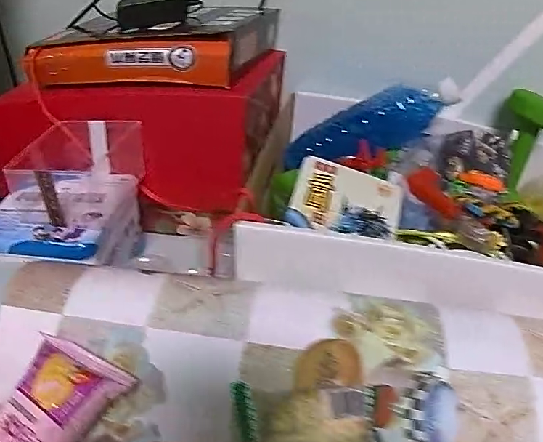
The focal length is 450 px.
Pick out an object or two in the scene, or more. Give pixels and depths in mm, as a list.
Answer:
- pink snack bag [30, 422]: 178 mm

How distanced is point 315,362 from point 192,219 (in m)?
0.26

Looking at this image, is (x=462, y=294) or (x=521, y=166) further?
(x=521, y=166)

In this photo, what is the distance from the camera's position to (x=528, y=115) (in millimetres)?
464

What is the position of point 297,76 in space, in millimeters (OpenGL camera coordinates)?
(28, 189, -561)

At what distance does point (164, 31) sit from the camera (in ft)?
1.27

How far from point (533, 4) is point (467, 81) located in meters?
0.14

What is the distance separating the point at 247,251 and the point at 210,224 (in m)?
0.16

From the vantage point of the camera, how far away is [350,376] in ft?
0.78

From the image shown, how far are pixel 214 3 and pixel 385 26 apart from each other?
211 mm

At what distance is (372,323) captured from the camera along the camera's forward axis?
0.869ft

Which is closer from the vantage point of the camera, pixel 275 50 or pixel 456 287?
pixel 456 287

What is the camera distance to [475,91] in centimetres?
52.2

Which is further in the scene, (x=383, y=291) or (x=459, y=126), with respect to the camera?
(x=459, y=126)

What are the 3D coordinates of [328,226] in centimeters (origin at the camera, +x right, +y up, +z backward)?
(4.9, -0.5, -38.3)

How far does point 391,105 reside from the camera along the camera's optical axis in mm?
476

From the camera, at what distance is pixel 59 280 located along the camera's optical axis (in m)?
0.28

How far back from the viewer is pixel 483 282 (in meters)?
0.29
